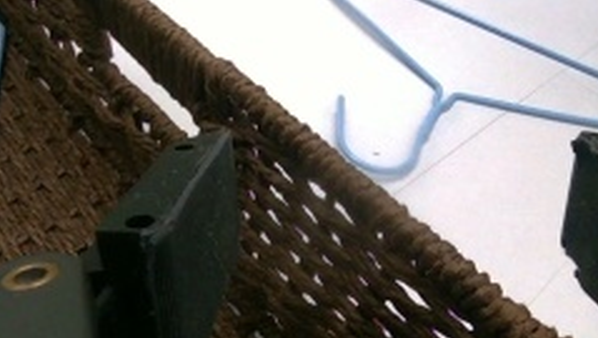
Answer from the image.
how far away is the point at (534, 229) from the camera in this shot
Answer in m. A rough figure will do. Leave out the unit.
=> 0.29
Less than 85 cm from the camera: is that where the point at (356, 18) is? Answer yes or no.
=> yes
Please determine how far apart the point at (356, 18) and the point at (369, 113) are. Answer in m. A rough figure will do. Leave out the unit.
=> 0.10
